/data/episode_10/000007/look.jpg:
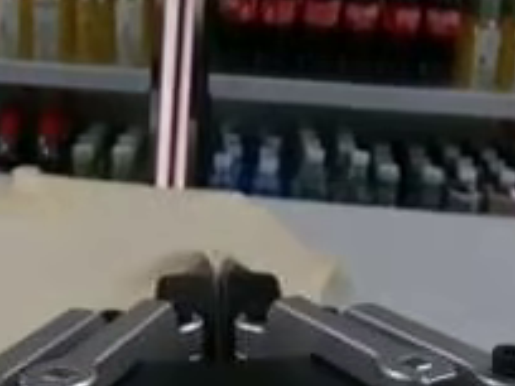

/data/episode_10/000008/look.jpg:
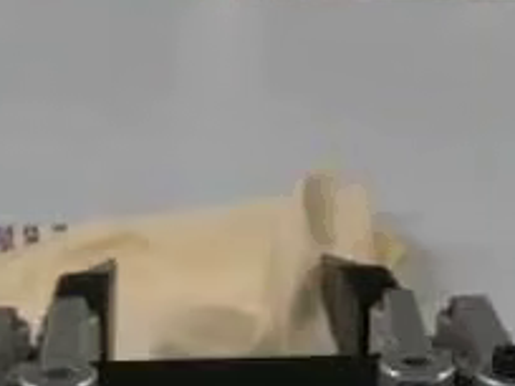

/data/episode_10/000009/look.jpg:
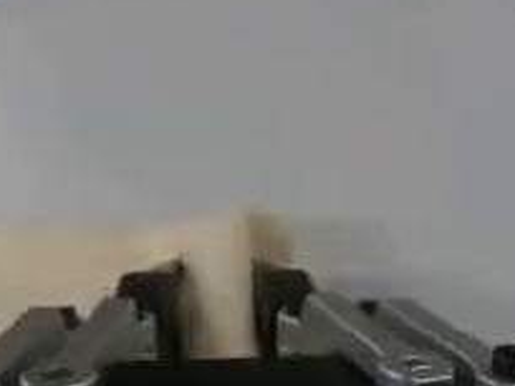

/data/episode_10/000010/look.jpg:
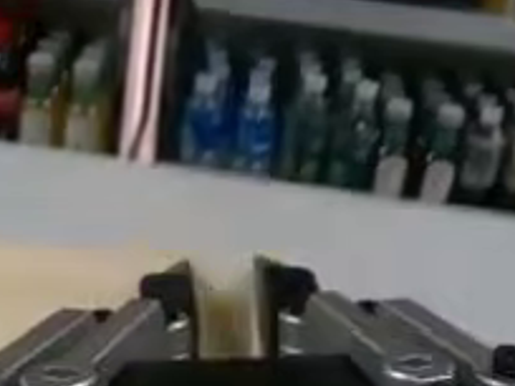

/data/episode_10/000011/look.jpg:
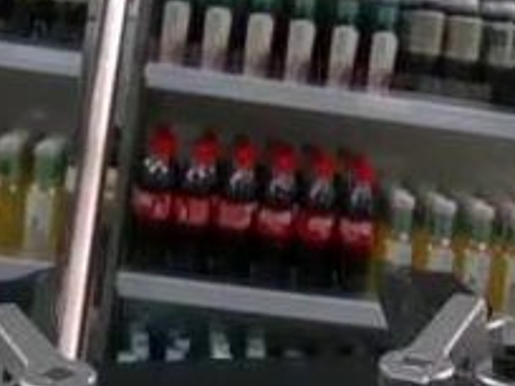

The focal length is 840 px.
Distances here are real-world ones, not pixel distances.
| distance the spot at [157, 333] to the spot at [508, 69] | 81 cm |
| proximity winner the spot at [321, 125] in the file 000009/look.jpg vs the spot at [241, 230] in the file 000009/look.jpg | the spot at [241, 230] in the file 000009/look.jpg |
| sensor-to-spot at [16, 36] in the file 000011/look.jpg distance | 145 cm |
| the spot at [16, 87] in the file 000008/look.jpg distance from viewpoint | 46 cm |
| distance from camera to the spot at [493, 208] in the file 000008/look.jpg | 38 cm |
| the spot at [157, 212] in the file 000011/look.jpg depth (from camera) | 144 cm |
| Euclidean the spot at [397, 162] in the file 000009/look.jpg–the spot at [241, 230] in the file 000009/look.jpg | 6 cm |
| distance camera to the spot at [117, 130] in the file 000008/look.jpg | 42 cm |
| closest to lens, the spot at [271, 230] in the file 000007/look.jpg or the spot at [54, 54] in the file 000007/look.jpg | the spot at [271, 230] in the file 000007/look.jpg |
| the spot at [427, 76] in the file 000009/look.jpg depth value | 32 cm |
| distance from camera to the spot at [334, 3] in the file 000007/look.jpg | 145 cm |
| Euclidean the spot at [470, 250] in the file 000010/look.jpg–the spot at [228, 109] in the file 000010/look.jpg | 92 cm |
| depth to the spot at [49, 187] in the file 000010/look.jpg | 40 cm |
